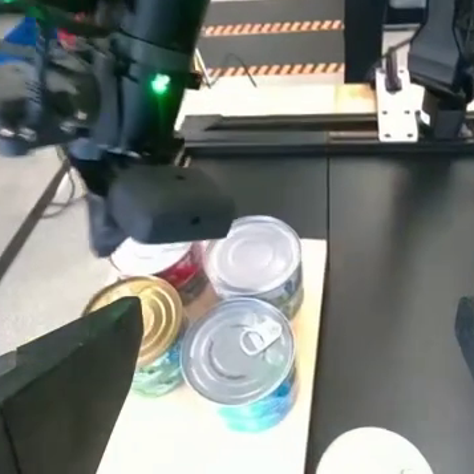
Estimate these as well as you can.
In the wrist-mounted camera's frame, is an up or a down shift needed to point at the tin at (239, 372)?
down
Check whether the tin at (239, 372) lies right of the TCP. Return a boolean.
false
Lateral shift needed to align the end effector with the silver lid at (140, 259) in m?
0.121 meters to the left
How far is the gold lid at (157, 295) from the end of the gripper fingers in m?
0.264 meters
